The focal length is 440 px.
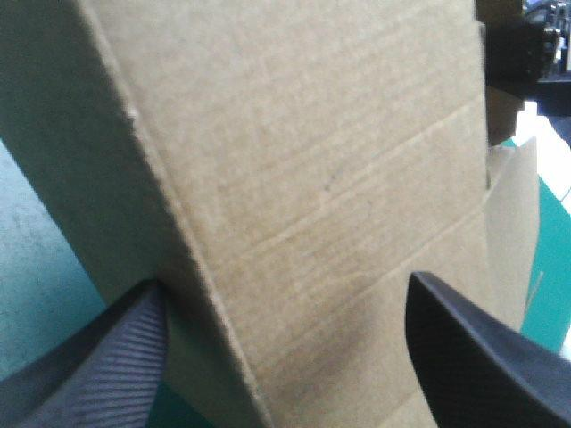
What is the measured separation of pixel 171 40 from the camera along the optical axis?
8.4cm

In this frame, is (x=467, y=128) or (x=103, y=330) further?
(x=467, y=128)

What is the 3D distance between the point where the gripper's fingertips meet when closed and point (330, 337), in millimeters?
18

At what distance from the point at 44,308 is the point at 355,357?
0.864ft

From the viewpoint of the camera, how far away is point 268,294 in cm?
11.0

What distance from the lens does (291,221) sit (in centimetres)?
11.0

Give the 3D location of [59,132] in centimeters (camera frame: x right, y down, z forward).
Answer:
(-5.8, -1.6, 11.6)

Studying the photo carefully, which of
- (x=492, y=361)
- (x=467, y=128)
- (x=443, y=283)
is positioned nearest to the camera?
(x=492, y=361)

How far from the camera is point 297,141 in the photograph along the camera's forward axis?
4.21 inches

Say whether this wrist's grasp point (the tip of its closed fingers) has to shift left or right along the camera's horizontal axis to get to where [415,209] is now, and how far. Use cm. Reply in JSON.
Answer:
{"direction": "right", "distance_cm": 4.1}

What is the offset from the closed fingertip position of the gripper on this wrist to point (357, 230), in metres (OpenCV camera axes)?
(0.020, -0.020, 0.006)

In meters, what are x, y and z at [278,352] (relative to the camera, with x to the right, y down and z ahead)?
(-0.001, 0.042, 0.116)

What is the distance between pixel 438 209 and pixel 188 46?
0.334ft

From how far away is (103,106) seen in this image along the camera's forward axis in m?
0.087

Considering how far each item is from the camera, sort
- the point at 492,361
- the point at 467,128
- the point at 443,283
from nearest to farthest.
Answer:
the point at 492,361, the point at 443,283, the point at 467,128

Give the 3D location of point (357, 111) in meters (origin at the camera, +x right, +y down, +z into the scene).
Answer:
(0.020, -0.022, 0.118)

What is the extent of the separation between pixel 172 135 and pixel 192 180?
0.010 m

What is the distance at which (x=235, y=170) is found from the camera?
97 millimetres

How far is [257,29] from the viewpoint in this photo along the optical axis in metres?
0.095

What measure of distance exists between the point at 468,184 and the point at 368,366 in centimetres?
7.3

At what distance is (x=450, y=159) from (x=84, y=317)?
286 millimetres

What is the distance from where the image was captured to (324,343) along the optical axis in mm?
127

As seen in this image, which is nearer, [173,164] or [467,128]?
[173,164]

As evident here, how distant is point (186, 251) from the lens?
95 millimetres

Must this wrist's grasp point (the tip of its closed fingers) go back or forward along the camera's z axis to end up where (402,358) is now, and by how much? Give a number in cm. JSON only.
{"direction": "forward", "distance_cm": 3.3}
